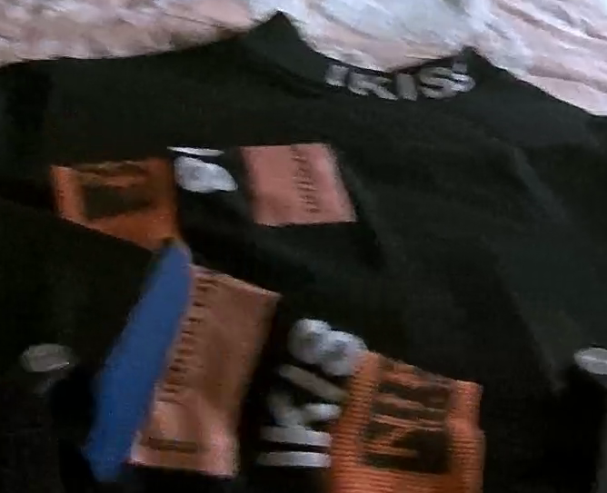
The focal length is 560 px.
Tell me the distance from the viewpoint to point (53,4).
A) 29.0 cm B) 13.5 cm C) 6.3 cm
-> A
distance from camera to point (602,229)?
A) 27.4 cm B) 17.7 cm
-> A
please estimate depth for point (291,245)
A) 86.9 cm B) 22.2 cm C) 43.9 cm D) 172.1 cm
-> B
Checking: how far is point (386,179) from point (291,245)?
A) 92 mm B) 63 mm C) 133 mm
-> B
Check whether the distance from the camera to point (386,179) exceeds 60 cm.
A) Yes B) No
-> B
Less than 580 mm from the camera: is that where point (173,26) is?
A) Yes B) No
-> A
